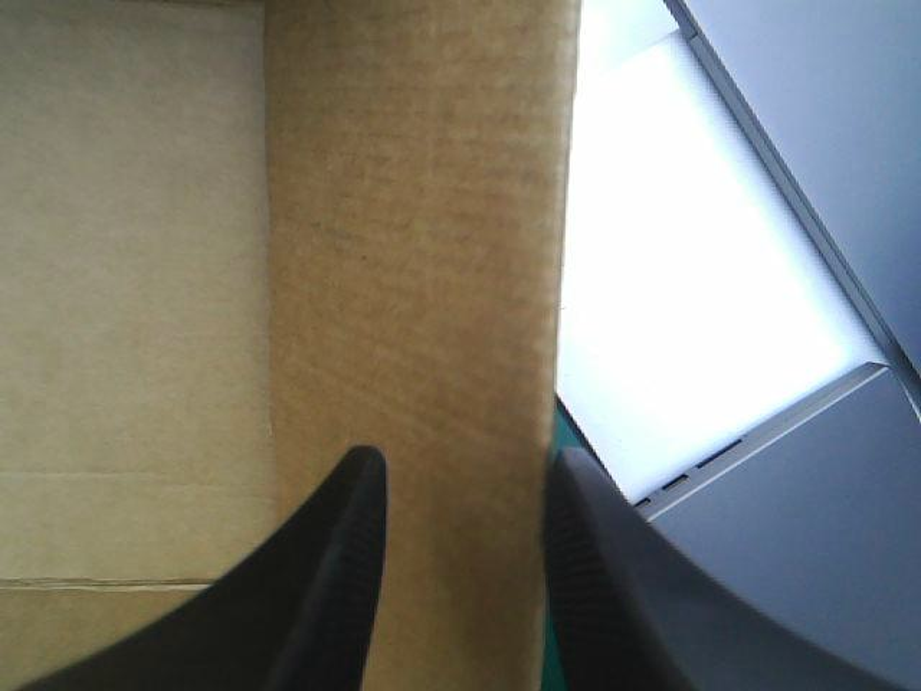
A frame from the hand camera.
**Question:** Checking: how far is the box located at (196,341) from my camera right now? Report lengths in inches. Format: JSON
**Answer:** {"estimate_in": 8.9}

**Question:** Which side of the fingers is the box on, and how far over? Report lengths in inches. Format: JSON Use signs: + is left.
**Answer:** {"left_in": 3.3}

